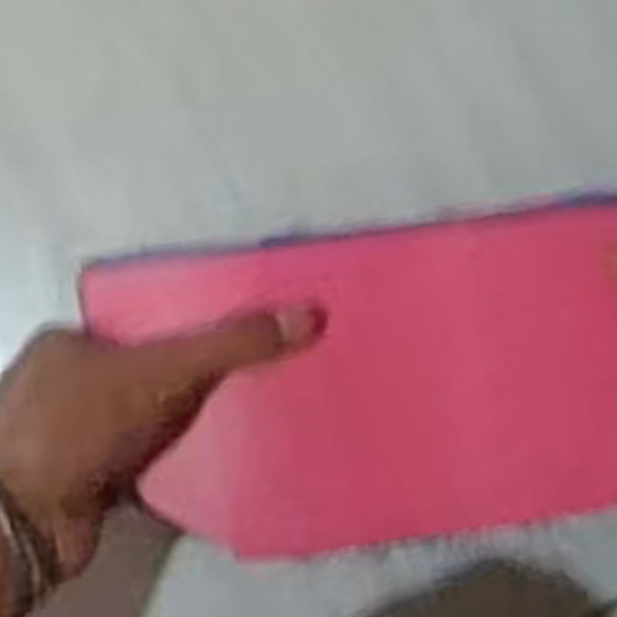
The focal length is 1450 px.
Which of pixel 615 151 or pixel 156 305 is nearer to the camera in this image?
pixel 156 305

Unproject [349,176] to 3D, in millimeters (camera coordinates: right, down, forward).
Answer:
(17, -54, 595)

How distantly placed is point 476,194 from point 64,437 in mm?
218

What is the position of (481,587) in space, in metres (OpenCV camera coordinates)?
(0.071, 0.115, 0.594)

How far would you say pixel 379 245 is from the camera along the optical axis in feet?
1.715

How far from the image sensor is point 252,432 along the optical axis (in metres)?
0.517

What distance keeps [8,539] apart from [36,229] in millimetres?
186

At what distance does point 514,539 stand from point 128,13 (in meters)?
0.267

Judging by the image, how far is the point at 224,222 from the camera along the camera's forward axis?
0.594m

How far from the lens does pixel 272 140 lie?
597 mm

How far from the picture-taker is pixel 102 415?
459mm

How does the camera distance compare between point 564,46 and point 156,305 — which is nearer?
point 156,305

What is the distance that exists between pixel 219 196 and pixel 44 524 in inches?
7.52

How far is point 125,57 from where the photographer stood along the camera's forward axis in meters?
0.596

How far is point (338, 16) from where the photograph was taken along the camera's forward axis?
60.0cm

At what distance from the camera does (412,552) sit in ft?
1.939

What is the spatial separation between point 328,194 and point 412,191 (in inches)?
1.35

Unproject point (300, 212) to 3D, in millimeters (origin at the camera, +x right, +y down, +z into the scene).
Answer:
(-3, -40, 595)

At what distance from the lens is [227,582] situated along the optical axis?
1.929 feet

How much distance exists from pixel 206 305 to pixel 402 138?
124mm
